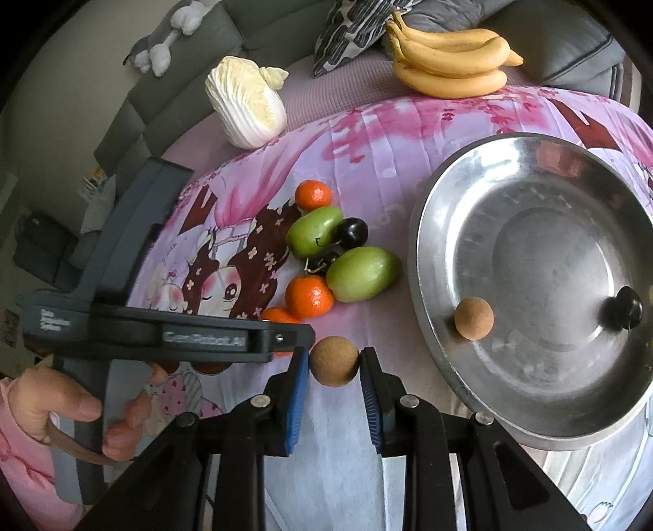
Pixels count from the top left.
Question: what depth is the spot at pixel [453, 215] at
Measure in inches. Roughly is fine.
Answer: 7 inches

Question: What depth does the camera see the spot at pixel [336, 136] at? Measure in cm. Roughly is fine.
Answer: 28 centimeters

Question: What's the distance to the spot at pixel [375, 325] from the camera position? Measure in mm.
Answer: 178 millimeters

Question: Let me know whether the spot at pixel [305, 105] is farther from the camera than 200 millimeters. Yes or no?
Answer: Yes

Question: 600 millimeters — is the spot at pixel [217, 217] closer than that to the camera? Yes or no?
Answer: Yes

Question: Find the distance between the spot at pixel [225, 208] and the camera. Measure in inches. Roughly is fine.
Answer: 13 inches

